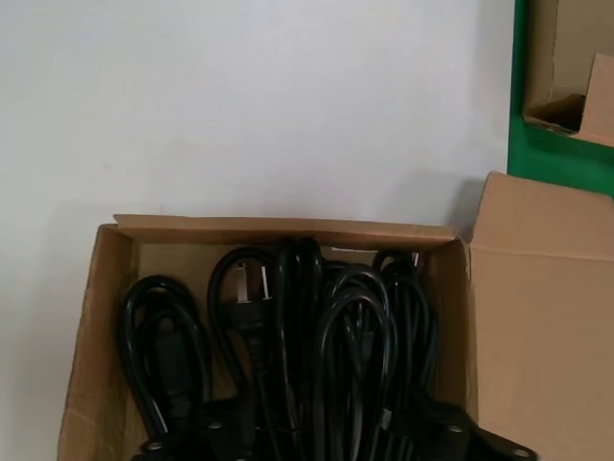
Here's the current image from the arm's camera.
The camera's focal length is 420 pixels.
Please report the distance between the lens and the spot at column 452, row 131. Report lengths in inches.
11.4
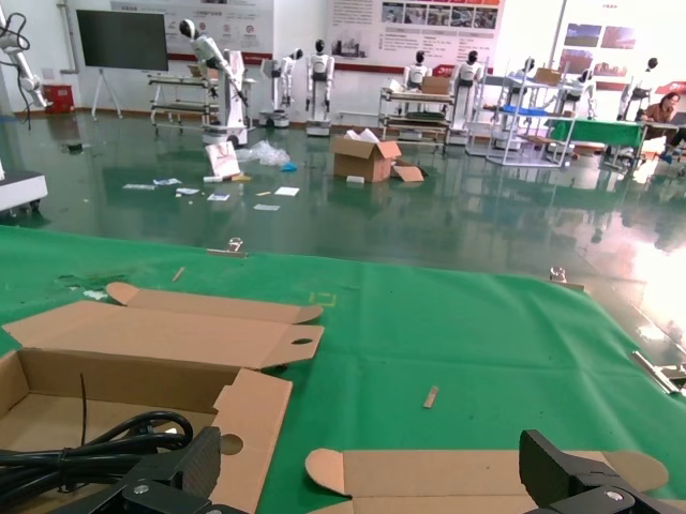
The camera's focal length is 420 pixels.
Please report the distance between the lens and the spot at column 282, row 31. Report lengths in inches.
241.7
